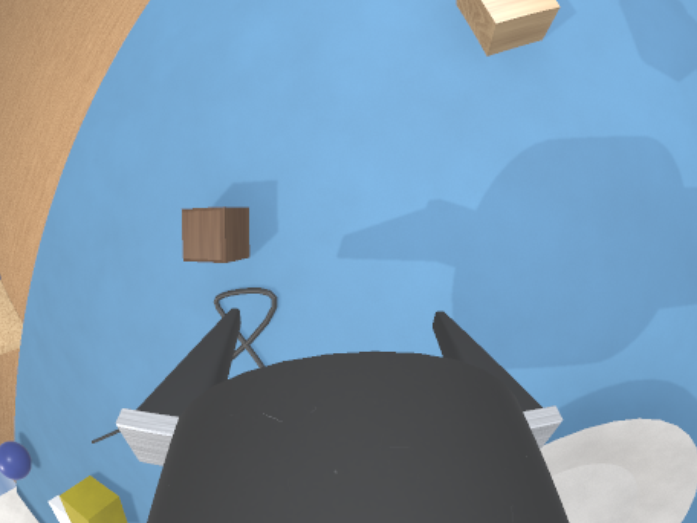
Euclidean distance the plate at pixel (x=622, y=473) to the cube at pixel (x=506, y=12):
22.5 centimeters.
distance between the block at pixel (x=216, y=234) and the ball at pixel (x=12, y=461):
47.3 centimeters.
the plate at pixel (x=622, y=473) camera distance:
12.9 centimeters.
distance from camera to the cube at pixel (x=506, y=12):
9.9 centimeters.
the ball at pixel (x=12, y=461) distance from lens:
25.6 centimeters.
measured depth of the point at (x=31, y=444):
28.7 centimeters.
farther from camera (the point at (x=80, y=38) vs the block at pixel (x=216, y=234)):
The point at (x=80, y=38).
